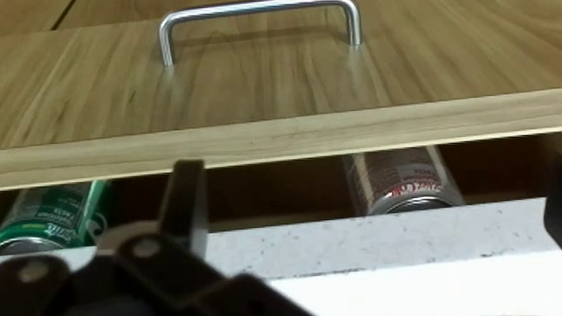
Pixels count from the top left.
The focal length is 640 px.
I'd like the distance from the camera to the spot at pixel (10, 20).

About 68.5 cm.

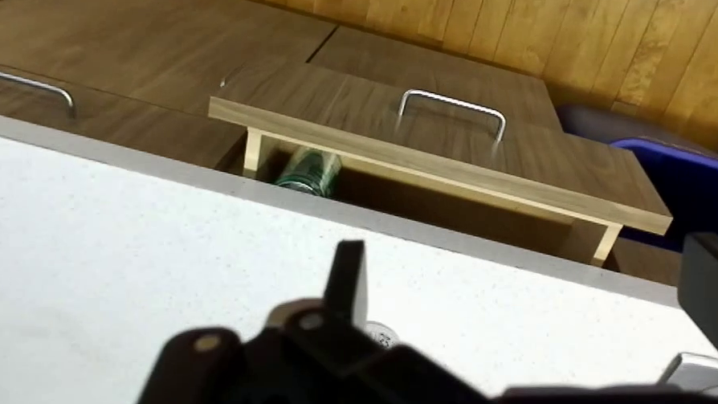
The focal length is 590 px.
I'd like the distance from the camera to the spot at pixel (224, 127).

About 70.0 cm.

